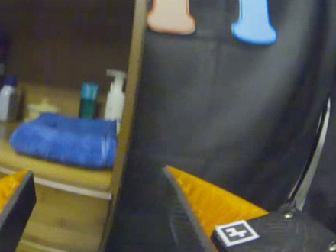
From the viewpoint of this photo, the blue cap located at x=11, y=82 is 528 mm away.
From the lens, the point at x=270, y=194 is about 855 mm away.
From the lens, the point at x=118, y=60 is about 628 mm away.
